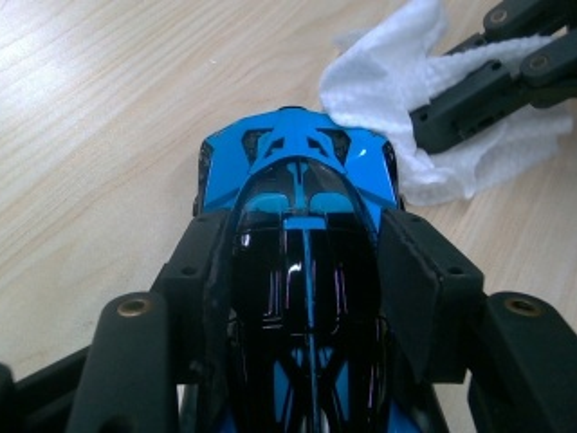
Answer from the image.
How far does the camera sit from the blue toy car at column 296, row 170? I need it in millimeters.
roughly 117 mm
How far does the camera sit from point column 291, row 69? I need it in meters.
roughly 0.187 m
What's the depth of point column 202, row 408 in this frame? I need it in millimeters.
roughly 78 mm
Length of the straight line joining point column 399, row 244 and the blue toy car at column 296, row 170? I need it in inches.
roughly 1.8 in
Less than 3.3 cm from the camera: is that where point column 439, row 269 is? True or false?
false
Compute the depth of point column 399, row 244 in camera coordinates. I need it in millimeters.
roughly 82 mm
